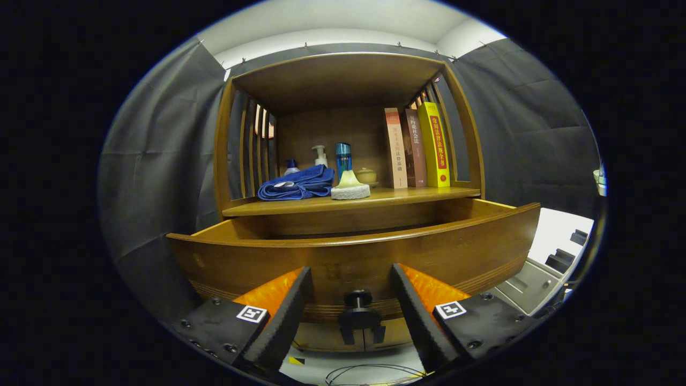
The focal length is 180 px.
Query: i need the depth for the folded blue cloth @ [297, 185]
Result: Approx. 39.8 cm
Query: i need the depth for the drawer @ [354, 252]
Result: Approx. 14.9 cm
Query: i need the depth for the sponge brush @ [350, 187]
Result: Approx. 32.7 cm
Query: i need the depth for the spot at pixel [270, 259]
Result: Approx. 15.0 cm
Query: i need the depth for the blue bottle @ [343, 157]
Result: Approx. 58.3 cm
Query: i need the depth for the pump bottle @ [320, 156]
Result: Approx. 61.3 cm
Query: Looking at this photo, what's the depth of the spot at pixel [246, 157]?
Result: Approx. 42.0 cm
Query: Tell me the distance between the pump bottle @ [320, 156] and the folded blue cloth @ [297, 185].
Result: Approx. 25.9 cm
